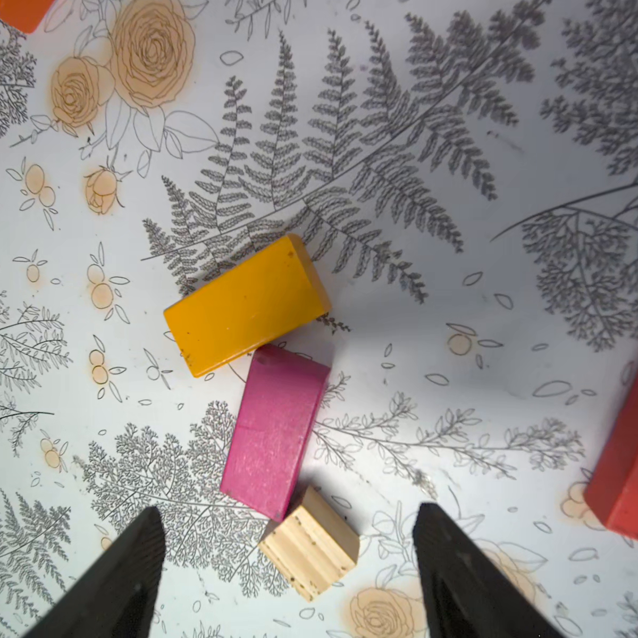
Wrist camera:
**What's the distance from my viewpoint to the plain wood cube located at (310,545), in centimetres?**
Maybe 14.0 centimeters.

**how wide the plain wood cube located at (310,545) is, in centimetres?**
3.2 centimeters wide.

